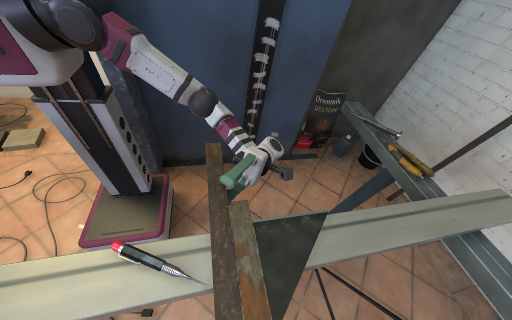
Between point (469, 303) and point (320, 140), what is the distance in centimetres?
153.2

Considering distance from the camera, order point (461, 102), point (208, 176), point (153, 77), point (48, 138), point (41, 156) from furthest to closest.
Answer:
1. point (48, 138)
2. point (41, 156)
3. point (461, 102)
4. point (153, 77)
5. point (208, 176)

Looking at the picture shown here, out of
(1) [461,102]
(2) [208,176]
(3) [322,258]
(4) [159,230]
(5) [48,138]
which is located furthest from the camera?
(5) [48,138]

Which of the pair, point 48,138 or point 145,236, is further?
point 48,138

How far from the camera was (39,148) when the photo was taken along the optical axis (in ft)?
4.840

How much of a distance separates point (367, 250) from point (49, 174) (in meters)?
1.993

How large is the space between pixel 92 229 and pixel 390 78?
249.5 centimetres

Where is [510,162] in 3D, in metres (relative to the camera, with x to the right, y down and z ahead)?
(1.563, 0.015, 1.128)

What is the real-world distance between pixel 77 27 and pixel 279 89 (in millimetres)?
1086

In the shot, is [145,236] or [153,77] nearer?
[153,77]

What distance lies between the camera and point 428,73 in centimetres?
153.8

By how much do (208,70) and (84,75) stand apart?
632mm

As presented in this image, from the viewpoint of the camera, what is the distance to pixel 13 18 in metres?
0.333

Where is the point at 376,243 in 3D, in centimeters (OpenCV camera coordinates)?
(21.1, 14.6, 32.1)

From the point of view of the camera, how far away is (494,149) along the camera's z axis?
1191 millimetres

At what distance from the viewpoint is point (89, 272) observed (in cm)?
23.5

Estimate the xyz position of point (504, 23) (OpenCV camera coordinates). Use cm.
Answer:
(153.5, -84.3, 113.5)

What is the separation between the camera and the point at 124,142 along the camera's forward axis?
2.638 feet

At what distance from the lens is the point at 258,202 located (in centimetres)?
146.3

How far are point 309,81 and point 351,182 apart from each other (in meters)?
1.048

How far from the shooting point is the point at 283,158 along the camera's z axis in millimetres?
1813

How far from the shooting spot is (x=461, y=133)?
4.419 feet

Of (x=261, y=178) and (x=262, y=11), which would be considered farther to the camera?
(x=261, y=178)
